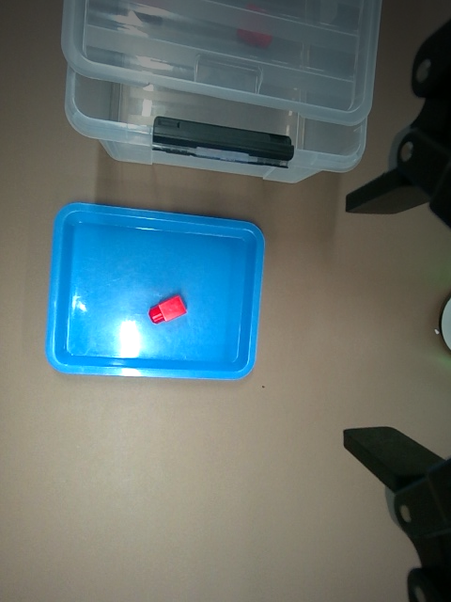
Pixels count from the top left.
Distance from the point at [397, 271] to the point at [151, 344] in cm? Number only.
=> 48
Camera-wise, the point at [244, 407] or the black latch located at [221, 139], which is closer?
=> black latch located at [221, 139]
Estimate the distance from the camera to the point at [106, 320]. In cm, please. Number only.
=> 60
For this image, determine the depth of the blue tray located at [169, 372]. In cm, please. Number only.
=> 60
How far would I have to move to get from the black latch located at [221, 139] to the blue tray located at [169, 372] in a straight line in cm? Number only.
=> 36
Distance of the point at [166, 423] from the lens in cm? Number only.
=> 62
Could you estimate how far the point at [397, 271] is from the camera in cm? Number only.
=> 69
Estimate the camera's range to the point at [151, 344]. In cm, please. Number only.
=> 61
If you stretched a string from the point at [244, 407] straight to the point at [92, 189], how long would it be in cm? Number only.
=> 45
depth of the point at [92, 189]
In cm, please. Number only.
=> 58
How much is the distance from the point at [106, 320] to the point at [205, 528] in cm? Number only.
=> 40
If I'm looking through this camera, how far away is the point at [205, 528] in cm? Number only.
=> 64
